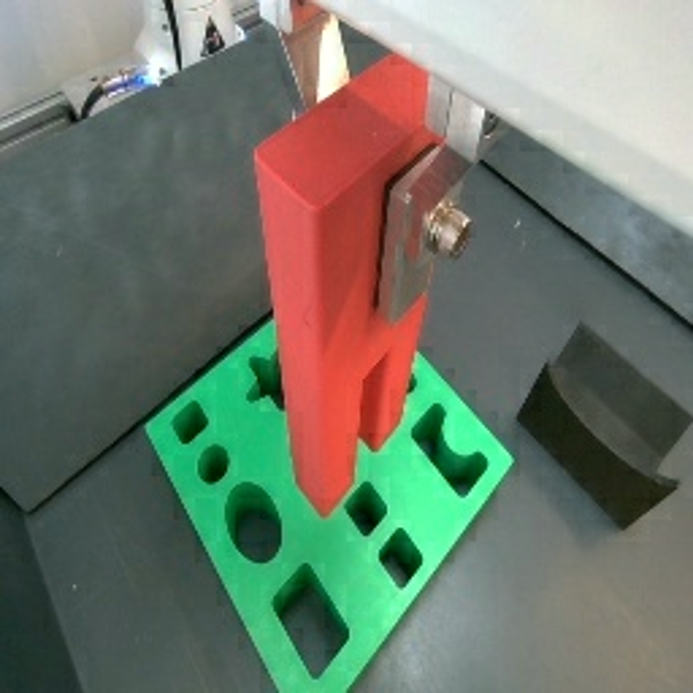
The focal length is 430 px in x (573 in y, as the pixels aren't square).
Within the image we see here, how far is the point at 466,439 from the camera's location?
1.216 feet

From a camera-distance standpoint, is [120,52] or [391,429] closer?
[391,429]

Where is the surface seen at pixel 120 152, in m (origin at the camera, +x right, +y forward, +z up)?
(-0.205, 0.395, 0.139)

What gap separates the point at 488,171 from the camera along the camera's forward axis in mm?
617

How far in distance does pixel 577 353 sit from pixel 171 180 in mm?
439

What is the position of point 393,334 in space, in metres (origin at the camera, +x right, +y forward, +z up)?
(0.022, 0.169, 0.005)

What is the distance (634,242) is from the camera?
0.519 meters

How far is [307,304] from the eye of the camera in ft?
0.407

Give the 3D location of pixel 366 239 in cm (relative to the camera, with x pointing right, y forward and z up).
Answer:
(0.8, 12.1, 2.4)

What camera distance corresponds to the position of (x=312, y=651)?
0.338 metres

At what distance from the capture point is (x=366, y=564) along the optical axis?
0.323m

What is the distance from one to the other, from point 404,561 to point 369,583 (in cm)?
5.3

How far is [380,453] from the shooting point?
364 mm

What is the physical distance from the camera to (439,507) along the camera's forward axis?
0.343 metres

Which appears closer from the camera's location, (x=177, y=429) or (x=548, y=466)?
(x=177, y=429)

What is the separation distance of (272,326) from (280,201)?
0.320 meters

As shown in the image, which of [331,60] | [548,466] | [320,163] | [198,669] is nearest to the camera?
[320,163]

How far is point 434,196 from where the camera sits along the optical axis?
0.110 m

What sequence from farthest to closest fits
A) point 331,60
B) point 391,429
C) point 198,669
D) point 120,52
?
point 120,52 > point 198,669 > point 391,429 > point 331,60

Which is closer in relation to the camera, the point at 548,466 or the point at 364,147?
the point at 364,147

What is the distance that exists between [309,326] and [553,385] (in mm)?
322

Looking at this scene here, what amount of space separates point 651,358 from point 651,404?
79mm

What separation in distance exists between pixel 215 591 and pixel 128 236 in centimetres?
25.7
